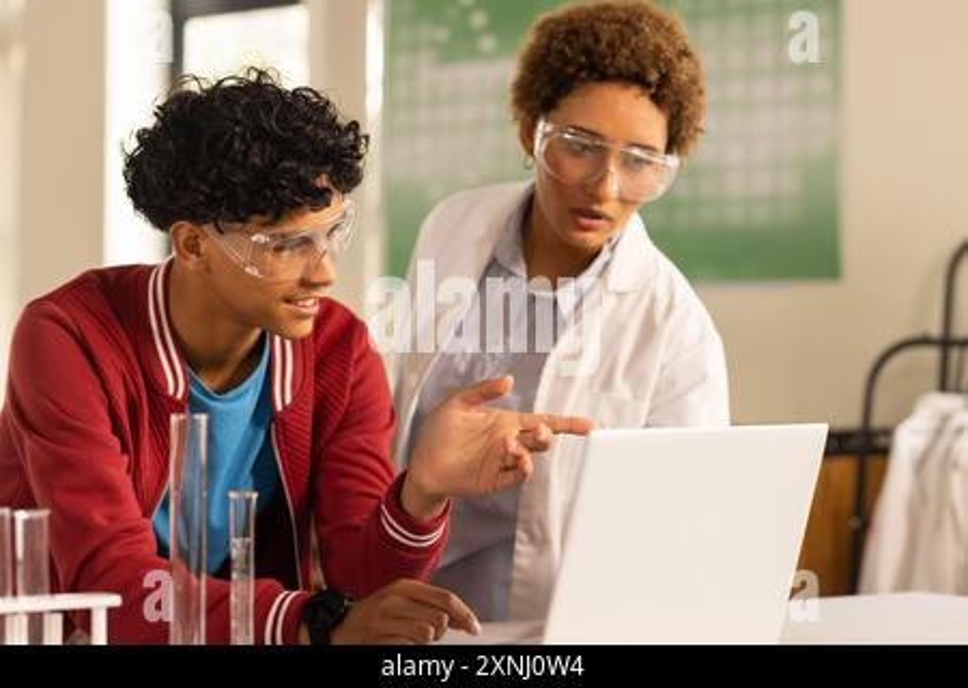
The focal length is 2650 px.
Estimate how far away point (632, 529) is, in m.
1.889
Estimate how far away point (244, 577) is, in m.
1.860
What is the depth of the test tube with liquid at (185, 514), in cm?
183.8
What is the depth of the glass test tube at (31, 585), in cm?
178.8
